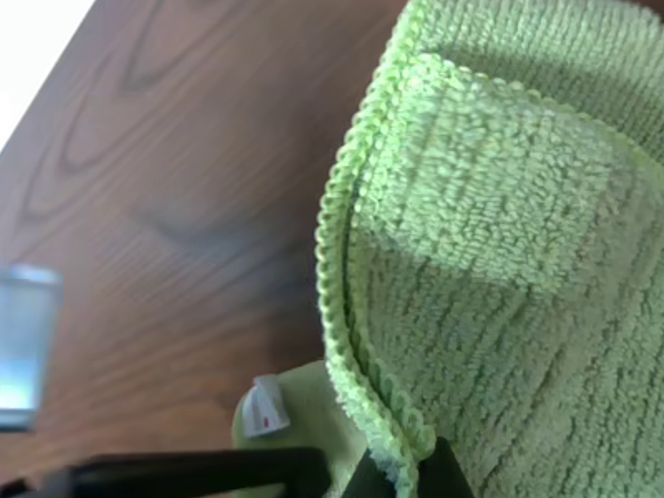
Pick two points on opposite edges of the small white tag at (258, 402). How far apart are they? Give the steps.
Real size ≈ 2.0 cm
Edges: (254, 386), (268, 432)
Size in the image = √((268 − 254)² + (432 − 386)²) = 48 px
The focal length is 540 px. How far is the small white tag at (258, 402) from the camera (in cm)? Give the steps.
Depth = focal length × real size ÷ size in the image = 540 × 2.0 ÷ 48 = 22.5 cm
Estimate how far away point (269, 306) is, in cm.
25.9
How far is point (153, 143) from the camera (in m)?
0.339
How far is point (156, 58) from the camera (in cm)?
34.3
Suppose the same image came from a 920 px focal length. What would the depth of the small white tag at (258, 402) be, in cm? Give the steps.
Depth = focal length × real size ÷ size in the image = 920 × 2.0 ÷ 48 = 38.3 cm
